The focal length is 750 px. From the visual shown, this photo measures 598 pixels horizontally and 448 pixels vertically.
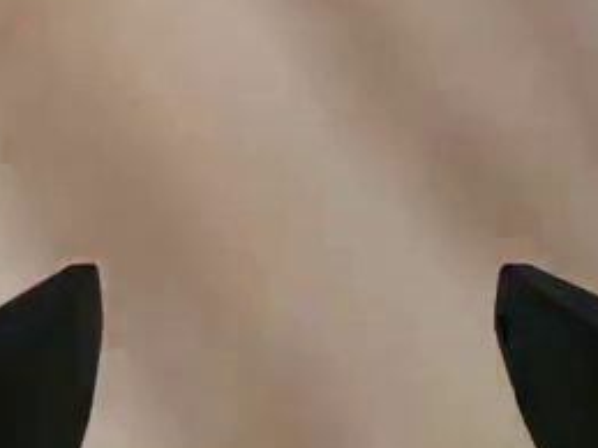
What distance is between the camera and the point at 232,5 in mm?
182

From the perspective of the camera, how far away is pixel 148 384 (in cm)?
20.2

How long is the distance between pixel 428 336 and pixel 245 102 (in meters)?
0.075

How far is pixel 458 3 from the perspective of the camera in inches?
7.09

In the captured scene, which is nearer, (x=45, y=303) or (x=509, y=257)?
(x=45, y=303)

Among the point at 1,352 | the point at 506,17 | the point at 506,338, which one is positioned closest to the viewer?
the point at 1,352

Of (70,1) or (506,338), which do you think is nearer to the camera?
(506,338)

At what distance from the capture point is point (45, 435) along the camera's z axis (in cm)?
8.0

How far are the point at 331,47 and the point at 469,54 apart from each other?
33 mm

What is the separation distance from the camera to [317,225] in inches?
7.53

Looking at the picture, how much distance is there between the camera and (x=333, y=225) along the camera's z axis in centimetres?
19.1

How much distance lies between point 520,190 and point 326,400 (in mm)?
73

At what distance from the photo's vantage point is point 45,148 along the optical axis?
7.53 inches

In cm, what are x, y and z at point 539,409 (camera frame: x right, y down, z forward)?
(3.0, 2.3, 9.9)

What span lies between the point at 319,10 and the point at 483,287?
80 mm

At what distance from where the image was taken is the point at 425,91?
7.25 inches

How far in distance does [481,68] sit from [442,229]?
4.0 centimetres

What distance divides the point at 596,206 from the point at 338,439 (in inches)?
3.45

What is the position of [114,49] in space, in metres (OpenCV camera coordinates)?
(-0.047, -0.044, 0.186)

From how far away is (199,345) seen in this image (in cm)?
19.9

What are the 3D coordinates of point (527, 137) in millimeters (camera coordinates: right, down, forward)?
(55, -21, 185)

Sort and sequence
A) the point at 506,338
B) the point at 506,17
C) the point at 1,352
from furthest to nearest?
the point at 506,17
the point at 506,338
the point at 1,352

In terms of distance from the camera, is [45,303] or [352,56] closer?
[45,303]
